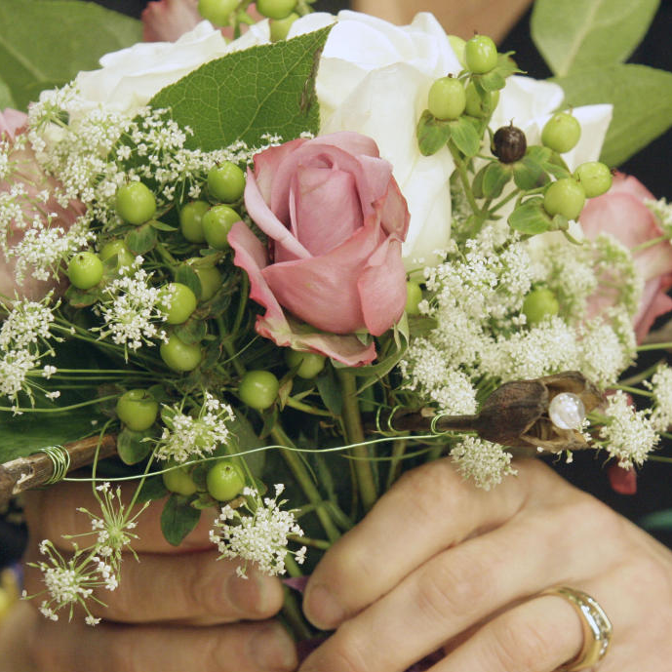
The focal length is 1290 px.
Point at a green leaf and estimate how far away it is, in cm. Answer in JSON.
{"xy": [249, 94], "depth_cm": 30.3}
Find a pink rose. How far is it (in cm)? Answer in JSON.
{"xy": [325, 244], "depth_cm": 28.1}
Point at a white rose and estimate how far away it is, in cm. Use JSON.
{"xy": [390, 105], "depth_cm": 29.5}
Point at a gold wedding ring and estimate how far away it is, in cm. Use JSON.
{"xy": [589, 625], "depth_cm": 35.0}
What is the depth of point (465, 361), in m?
0.313
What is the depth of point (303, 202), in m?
0.277
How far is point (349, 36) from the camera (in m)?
0.308
